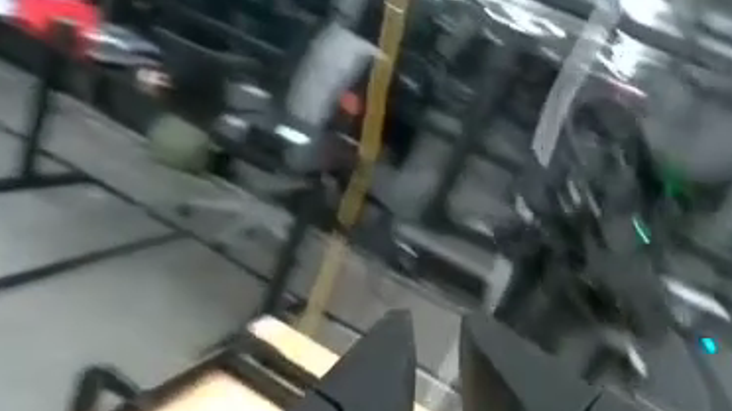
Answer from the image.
[request] 100 centimeters: is the surface at 670,73 farther than that from the camera?
[reply] yes
[request] the depth at the surface at 223,254? Roughly is fine.
[reply] 321 centimeters
[request] What's the distance from my viewpoint to the surface at 343,191? Roughly is fine.
[reply] 273 centimeters
